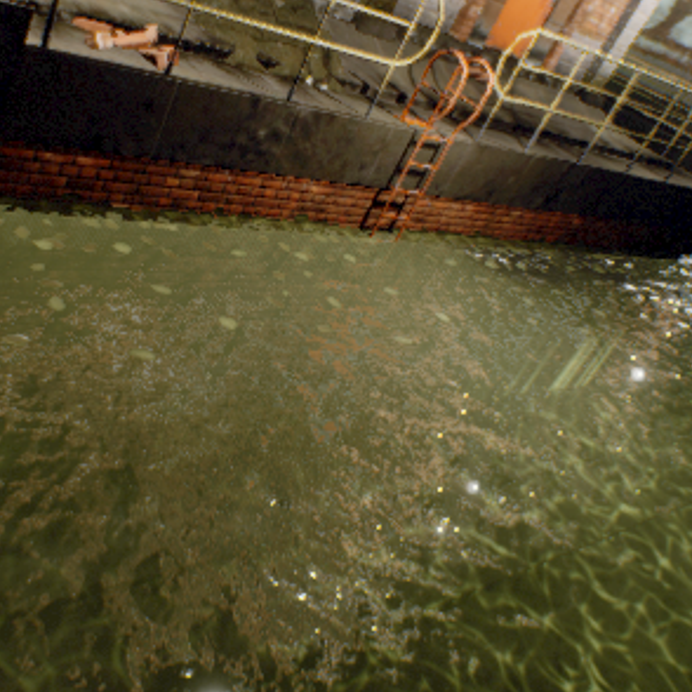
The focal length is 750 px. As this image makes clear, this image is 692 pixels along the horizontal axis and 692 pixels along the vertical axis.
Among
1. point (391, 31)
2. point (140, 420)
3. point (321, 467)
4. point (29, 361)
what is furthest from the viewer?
point (321, 467)

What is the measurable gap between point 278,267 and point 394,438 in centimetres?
436

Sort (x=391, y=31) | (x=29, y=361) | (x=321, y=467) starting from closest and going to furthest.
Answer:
(x=29, y=361) → (x=391, y=31) → (x=321, y=467)

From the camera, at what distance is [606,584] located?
12.3 m

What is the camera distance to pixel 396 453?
36.9 feet

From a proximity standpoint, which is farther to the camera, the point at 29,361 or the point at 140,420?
the point at 140,420

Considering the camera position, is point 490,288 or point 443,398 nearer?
point 490,288

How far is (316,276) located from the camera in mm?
8234

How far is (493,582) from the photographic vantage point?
428 inches

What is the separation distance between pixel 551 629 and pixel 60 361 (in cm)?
763

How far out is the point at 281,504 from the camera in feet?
31.2

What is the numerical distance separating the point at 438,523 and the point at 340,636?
2707mm

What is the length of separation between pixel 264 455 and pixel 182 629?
2426 mm

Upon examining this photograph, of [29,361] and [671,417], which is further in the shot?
[671,417]

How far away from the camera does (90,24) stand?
5.52 meters

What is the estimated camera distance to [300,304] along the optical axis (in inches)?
330

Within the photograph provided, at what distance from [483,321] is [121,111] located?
7.03m

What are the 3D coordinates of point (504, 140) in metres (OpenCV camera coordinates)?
(1.89, -2.55, 9.20)

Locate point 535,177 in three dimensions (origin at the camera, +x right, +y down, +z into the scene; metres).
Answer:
(2.28, -2.13, 9.42)

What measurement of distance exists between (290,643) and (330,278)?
3.91 metres

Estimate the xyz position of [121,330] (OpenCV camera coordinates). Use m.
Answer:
(-2.16, -0.17, 7.00)

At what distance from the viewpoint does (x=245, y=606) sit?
846cm

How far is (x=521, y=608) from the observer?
35.6 feet
